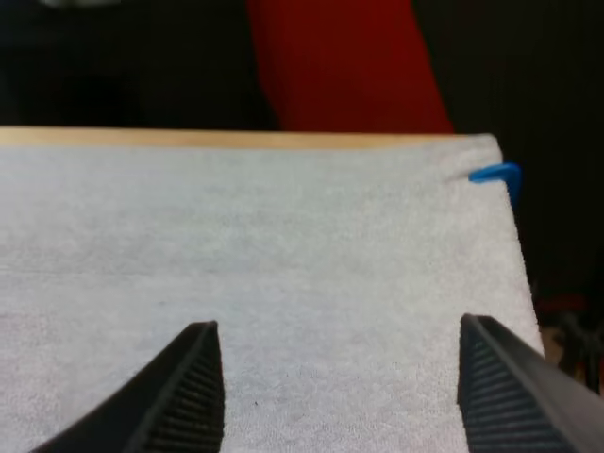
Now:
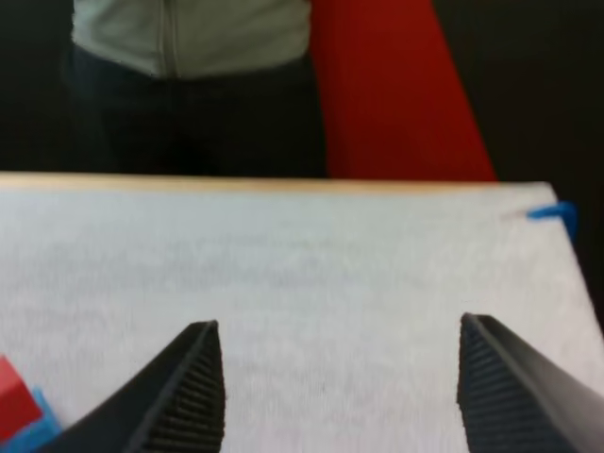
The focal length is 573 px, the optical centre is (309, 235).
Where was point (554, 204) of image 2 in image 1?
[499, 164]
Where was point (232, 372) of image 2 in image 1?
hidden
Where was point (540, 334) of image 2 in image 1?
hidden
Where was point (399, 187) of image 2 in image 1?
[339, 142]
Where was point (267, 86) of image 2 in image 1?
[186, 21]
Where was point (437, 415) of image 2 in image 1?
[376, 433]
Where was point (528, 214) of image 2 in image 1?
[470, 176]
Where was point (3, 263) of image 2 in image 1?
out of view
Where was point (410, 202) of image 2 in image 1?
[350, 161]
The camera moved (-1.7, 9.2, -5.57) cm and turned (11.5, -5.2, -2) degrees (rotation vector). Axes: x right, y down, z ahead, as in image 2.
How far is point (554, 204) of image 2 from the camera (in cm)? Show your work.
Same point in image 1: (499, 164)
Lens distortion: small
Without the rotation = (499, 164) rotated by (-11.5, 5.2, 2) degrees = (558, 287)
Disparity in y = 287 - 204 = 83 px
Pixels from centre = 287 - 235 = 52 px
Depth = (focal length * move down - pixels from centre * move ahead) / disparity = (573 * 9.2 - 52 * (-5.57)) / 83 = (5271.6 - (-289.64)) / 83 = 5561.24 / 83 = 67.0 cm
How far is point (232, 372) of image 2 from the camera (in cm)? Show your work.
Same point in image 1: hidden, so can't triangulate
Estimated depth: about 49.0 cm
